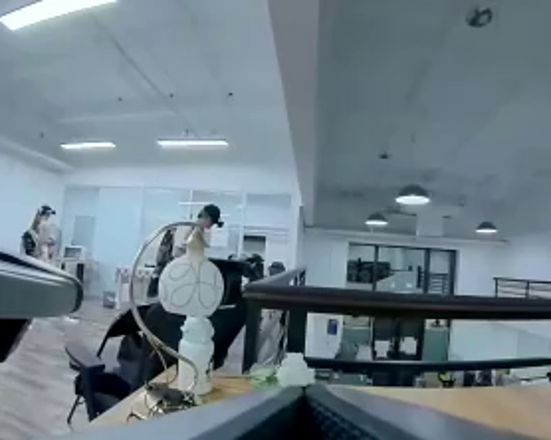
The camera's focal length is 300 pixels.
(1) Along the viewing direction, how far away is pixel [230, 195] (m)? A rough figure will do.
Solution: 5.7 m
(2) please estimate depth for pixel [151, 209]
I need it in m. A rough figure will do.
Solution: 5.6 m
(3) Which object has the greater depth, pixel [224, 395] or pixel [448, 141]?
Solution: pixel [448, 141]
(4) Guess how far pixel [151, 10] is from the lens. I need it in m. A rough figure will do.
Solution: 3.0 m
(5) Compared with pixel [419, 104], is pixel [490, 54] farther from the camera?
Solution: no
